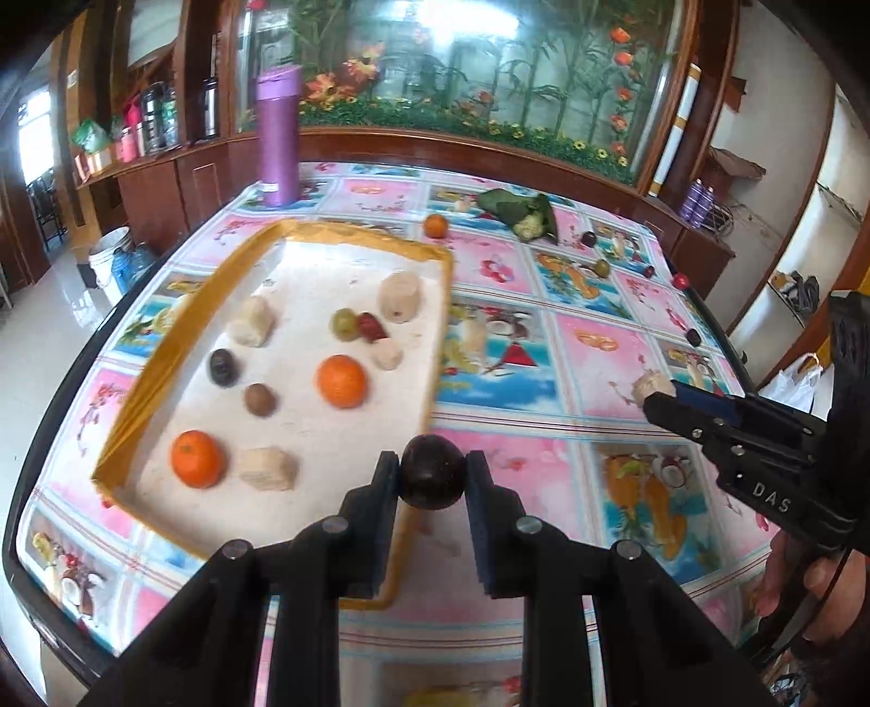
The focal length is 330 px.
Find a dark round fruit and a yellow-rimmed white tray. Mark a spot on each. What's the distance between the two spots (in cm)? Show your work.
Dark round fruit: pixel (433, 477), depth ≈ 11.0 cm
Yellow-rimmed white tray: pixel (163, 348), depth ≈ 17.7 cm
Gap across the image ≈ 19.2 cm
Depth gap = 17.7 - 11.0 = 6.7 cm
Distance = sqrt(gap across the image^2 + depth gap^2) = sqrt(19.2^2 + 6.7^2) = 20.3 cm
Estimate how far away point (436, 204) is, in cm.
47.5
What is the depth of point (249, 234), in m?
0.361
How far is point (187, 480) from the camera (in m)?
0.149
